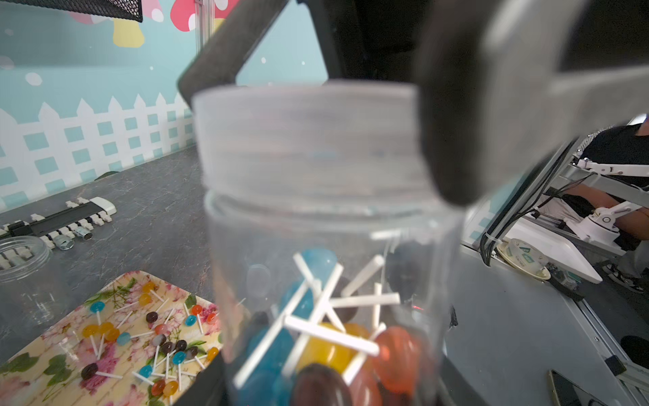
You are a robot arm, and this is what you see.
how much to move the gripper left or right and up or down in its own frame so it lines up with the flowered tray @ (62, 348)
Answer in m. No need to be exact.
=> 0.33 m to the left / 0.20 m down.
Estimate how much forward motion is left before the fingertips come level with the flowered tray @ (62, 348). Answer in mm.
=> ~112 mm.
